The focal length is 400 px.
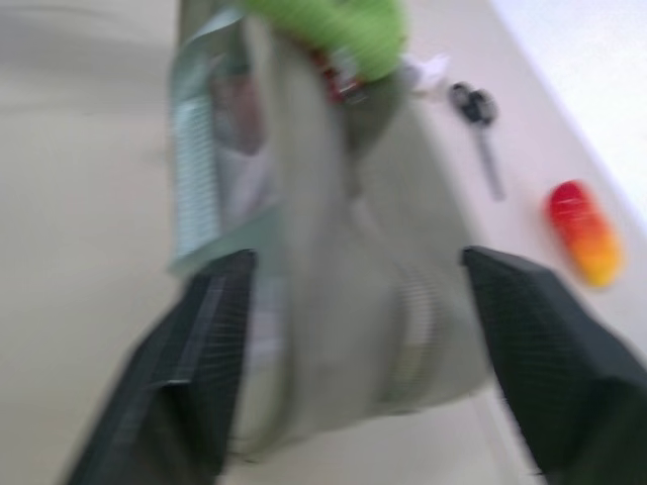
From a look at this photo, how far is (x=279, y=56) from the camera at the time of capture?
0.461 feet

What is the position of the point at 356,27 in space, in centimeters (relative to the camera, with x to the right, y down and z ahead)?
(1.3, -7.5, 13.8)

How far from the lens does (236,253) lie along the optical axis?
0.098 metres

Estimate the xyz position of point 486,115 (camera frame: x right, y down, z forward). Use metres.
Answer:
(0.202, -0.153, 0.476)

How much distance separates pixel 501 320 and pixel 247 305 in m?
0.054

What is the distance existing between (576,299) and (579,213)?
40.6 cm

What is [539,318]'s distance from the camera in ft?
0.225

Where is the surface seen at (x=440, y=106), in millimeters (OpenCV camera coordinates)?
(142, -159, 465)

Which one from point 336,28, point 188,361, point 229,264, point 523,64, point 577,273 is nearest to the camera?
point 188,361

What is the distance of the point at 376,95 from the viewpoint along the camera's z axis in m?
0.150

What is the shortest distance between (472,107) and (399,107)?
0.369 m

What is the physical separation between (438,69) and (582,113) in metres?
0.280

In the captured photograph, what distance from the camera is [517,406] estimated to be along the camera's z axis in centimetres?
7.6

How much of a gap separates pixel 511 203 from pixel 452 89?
0.518 ft

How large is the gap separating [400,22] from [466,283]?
0.340ft

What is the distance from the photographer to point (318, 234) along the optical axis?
0.356ft

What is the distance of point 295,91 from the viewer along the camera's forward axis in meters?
0.133

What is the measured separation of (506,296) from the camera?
0.261 ft

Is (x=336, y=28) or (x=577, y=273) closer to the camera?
(x=336, y=28)

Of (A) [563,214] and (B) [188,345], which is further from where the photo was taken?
(A) [563,214]

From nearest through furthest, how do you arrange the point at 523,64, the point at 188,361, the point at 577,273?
the point at 188,361
the point at 577,273
the point at 523,64

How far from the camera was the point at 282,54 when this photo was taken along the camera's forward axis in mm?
141

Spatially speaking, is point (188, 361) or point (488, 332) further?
point (488, 332)
